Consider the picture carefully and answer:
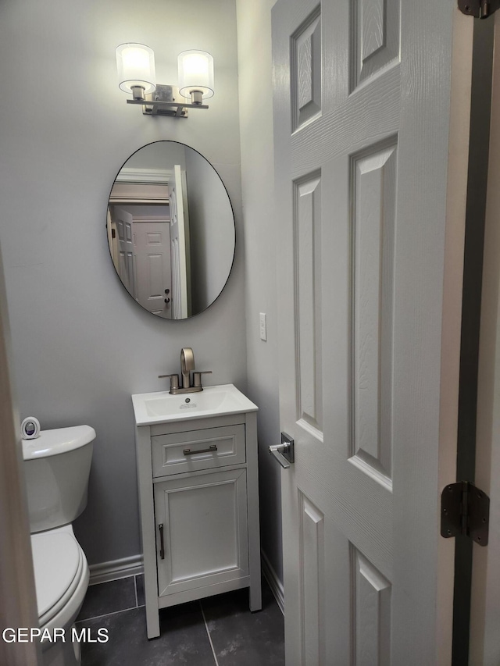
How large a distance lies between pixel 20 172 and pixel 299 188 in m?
1.34

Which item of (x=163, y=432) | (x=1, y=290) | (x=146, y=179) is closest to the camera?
(x=1, y=290)

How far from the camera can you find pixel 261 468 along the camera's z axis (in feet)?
6.80

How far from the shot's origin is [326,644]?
3.47 ft

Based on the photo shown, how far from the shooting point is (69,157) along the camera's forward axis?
1.89 meters

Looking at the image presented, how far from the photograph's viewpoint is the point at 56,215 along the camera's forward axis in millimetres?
1902

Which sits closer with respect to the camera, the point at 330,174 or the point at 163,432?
the point at 330,174

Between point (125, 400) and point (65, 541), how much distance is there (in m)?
0.63

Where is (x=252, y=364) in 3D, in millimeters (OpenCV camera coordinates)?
(13, 147, 2135)

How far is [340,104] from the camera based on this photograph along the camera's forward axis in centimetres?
85

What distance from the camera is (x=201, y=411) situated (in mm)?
1881

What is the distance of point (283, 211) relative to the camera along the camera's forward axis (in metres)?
1.14

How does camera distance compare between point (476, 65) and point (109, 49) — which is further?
point (109, 49)

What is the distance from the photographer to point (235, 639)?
66.9 inches

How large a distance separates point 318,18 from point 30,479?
66.9 inches

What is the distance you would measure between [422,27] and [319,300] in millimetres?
524

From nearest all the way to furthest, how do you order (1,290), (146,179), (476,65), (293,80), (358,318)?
(1,290) < (476,65) < (358,318) < (293,80) < (146,179)

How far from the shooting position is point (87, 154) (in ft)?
6.28

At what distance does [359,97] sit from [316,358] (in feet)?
1.74

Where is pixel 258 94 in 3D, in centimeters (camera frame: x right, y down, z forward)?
(3, -96, 182)

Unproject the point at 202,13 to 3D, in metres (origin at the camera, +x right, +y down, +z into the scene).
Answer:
(-0.21, -1.39, 1.98)

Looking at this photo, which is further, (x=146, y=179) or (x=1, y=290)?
(x=146, y=179)

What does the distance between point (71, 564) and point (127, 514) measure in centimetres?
63
